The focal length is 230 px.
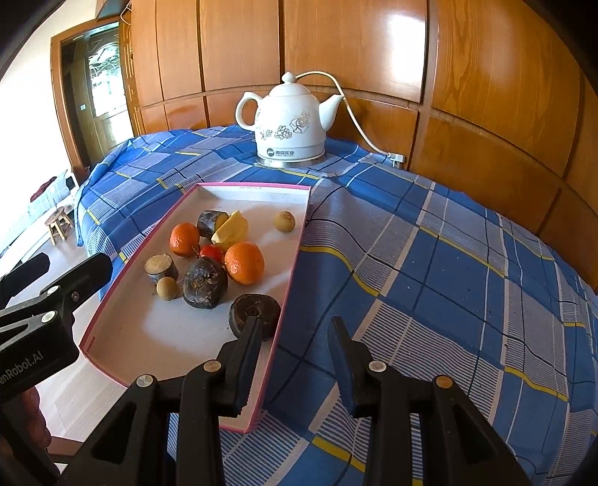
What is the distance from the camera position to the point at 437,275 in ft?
0.805

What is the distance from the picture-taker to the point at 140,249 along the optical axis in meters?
0.233

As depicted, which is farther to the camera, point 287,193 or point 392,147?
point 392,147

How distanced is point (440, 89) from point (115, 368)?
68.0 centimetres

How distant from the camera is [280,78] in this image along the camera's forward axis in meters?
0.496

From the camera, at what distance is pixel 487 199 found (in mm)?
379

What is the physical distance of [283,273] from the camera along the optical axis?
0.238m

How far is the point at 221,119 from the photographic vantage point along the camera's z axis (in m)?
0.714

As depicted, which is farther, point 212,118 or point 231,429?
point 212,118

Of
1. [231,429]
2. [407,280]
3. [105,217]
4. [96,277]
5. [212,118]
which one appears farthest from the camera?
[212,118]

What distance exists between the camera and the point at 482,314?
0.661 ft

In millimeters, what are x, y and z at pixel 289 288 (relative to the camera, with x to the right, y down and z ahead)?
(-4, 22, 190)

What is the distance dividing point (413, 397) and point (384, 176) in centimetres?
42.6

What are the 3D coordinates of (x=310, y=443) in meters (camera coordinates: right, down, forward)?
(0.012, 0.131, 0.127)

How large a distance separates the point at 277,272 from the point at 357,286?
8.4 centimetres

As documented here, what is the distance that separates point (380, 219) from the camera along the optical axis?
0.315 metres

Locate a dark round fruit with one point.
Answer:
[255,312]

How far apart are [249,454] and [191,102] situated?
1.084 metres
